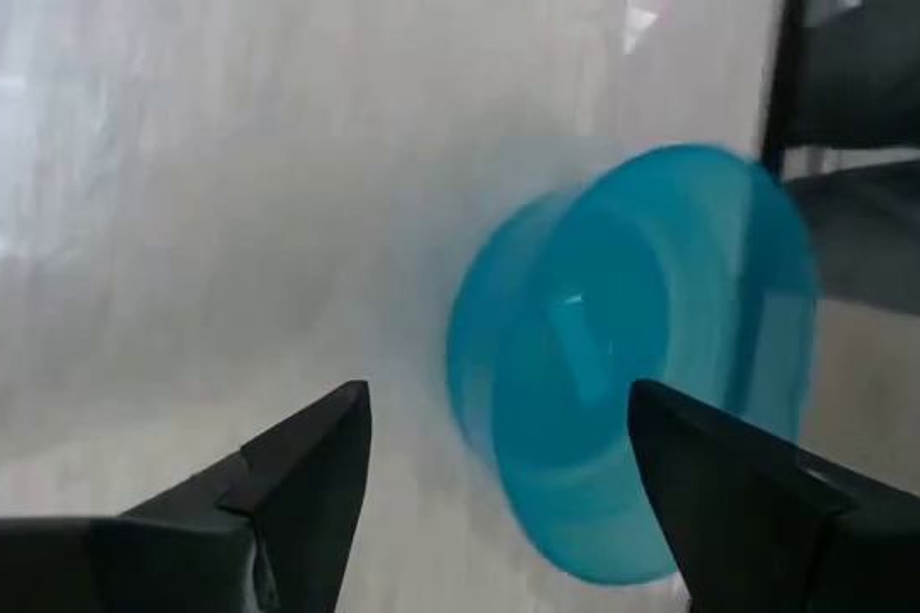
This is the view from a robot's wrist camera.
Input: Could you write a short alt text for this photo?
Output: A translucent turquoise bowl on a pale surface, seen past two dark gripper fingers.
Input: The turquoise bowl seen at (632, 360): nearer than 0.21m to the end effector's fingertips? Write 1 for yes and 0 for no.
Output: 1
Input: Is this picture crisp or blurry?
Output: It is rather blurry, with soft edges and little fine detail.
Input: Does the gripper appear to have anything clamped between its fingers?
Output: No, the fingers look open
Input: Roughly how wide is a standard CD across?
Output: A standard CD is about 12 centimetres across.
